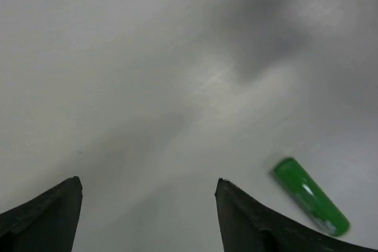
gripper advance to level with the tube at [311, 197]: 35 mm
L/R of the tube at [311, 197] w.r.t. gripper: right
